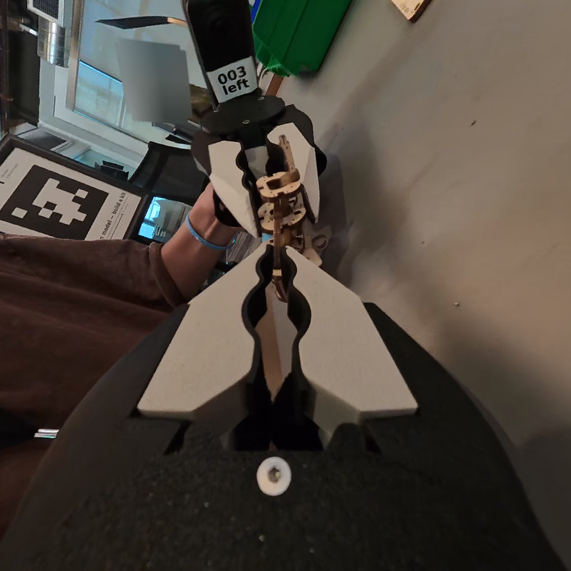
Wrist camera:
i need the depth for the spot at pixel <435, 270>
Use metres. About 0.130 m
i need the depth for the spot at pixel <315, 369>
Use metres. About 0.074 m
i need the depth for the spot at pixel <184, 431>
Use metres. About 0.061 m
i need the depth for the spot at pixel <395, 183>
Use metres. About 0.175 m
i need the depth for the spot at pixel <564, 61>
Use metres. About 0.108 m
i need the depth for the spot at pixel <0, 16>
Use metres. About 2.763 m
